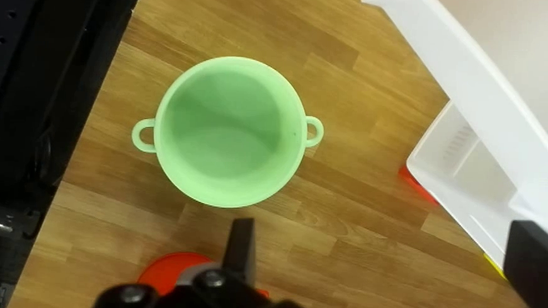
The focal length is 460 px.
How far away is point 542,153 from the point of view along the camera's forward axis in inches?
10.65

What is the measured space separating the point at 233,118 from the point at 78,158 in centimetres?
16.9

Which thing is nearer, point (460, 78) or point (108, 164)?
point (460, 78)

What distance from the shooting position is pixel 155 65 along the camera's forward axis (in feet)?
1.631

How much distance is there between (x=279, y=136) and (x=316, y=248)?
0.163m

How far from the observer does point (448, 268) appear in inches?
25.29

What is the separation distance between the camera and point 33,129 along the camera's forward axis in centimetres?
47.7

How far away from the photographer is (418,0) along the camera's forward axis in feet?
0.811

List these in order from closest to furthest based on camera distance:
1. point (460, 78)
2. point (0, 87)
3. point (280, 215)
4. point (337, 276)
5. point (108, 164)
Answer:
point (460, 78) → point (0, 87) → point (108, 164) → point (280, 215) → point (337, 276)

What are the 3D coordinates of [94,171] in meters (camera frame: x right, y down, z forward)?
(-0.194, 0.019, 0.511)

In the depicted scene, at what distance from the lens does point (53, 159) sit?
502mm

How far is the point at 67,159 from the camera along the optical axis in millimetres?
505

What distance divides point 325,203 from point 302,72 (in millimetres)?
166

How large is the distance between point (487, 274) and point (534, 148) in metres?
0.454

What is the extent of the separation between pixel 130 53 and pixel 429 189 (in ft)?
1.166

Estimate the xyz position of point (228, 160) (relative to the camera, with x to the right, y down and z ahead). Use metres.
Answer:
(-0.051, 0.008, 0.531)

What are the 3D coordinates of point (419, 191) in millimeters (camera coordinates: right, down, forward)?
(192, 49, 597)

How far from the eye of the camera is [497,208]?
1.225ft

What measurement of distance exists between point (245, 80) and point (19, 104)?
8.77 inches

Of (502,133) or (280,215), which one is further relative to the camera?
(280,215)

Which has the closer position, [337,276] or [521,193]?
[521,193]

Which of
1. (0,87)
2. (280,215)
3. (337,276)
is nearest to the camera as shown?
(0,87)

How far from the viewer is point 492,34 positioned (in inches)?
12.92
